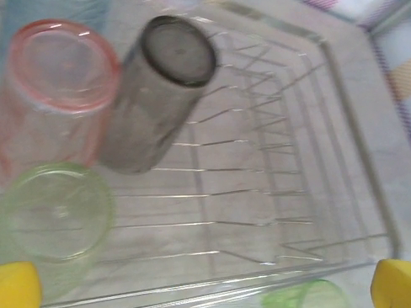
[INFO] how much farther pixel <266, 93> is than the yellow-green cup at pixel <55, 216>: 0.352 metres
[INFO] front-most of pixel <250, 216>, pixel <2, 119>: pixel <2, 119>
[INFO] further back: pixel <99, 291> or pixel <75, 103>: pixel <99, 291>
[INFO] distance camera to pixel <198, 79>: 0.230 metres
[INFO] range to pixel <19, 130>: 0.196 metres
